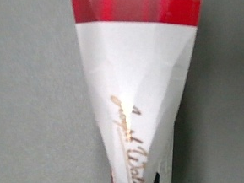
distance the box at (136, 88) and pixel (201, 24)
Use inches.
I'd say 6in.
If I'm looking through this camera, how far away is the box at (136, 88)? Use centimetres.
Roughly 12cm from the viewpoint.
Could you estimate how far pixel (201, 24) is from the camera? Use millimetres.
I'd estimate 237mm.
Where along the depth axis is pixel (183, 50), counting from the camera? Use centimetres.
Approximately 12cm.
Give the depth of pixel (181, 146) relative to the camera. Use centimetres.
It's 25cm away.
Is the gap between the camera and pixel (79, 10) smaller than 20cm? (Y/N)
Y
